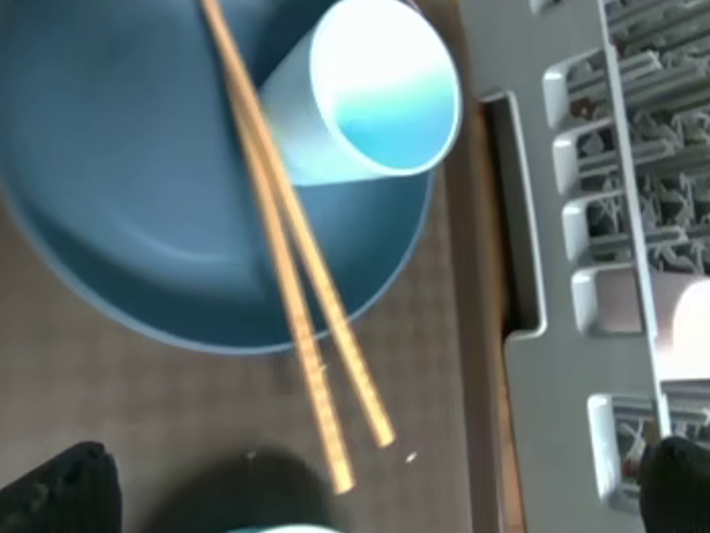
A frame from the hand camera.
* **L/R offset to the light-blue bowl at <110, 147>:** Left by 0.12 metres
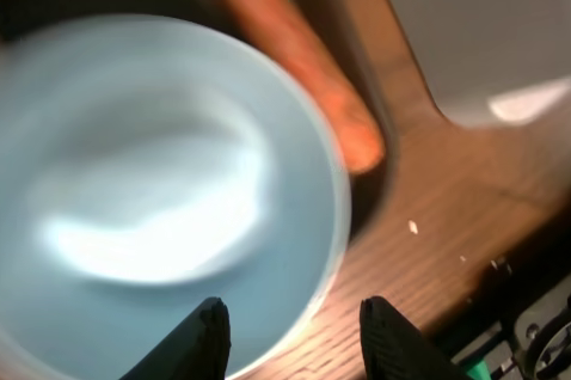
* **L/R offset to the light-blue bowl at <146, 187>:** Left by 0.06 metres
